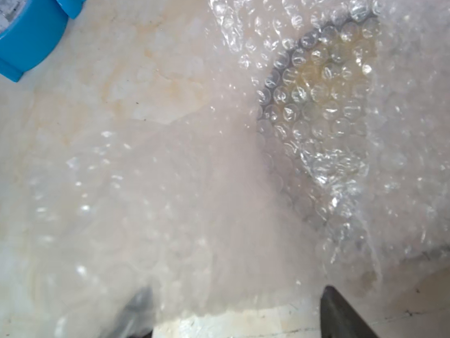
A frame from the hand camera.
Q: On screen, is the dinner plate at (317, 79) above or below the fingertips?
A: above
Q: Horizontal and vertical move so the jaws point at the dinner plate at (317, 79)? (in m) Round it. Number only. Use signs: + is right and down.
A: +0.06, -0.04
